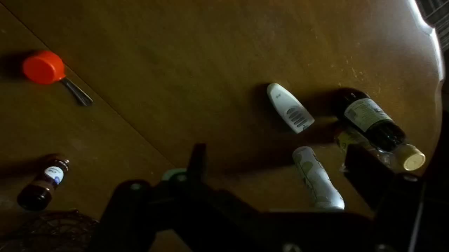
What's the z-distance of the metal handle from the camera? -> 49.4 centimetres from the camera.
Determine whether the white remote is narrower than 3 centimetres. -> nope
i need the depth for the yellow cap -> It's roughly 37.9 centimetres from the lens.
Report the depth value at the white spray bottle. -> 52.5 centimetres from the camera.
